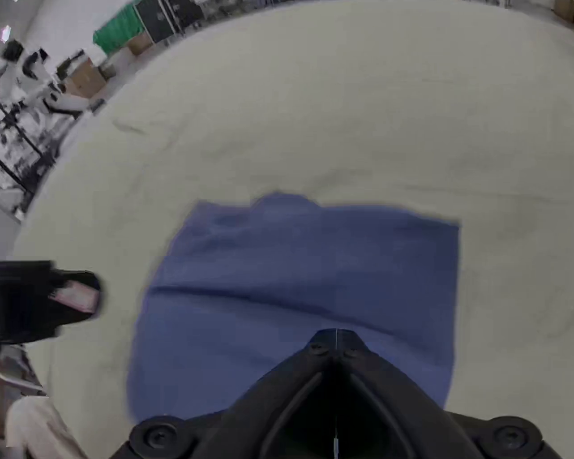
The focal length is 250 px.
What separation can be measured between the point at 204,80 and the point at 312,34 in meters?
0.28

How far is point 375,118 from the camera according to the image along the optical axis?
26.9 cm

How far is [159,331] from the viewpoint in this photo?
0.24 meters

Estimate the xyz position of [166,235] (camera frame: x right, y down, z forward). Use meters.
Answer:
(-0.141, 0.007, 0.279)

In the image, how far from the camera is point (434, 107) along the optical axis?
0.825 ft

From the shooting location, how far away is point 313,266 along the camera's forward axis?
0.696 feet

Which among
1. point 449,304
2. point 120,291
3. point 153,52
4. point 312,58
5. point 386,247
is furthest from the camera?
point 153,52

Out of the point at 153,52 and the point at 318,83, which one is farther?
the point at 153,52

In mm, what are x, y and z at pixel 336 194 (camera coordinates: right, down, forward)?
(45, -33, 230)

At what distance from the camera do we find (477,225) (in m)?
0.17

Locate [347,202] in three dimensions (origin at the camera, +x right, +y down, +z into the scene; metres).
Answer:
(0.053, -0.024, 0.220)

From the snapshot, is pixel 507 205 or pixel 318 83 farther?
pixel 318 83

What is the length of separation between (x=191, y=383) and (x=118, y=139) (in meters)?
0.56

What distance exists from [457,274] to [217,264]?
216 mm

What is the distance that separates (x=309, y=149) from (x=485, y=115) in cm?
22.2

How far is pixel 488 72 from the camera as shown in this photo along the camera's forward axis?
26.2cm

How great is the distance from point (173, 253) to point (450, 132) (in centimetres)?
32.9

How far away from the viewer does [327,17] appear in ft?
1.86

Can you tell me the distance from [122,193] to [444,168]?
17.83 inches

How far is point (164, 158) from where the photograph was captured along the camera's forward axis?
0.37m

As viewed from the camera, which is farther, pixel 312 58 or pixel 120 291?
pixel 312 58

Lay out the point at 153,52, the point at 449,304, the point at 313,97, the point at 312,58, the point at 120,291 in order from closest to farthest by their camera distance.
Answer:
the point at 449,304
the point at 120,291
the point at 313,97
the point at 312,58
the point at 153,52

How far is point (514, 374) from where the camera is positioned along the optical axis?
107mm
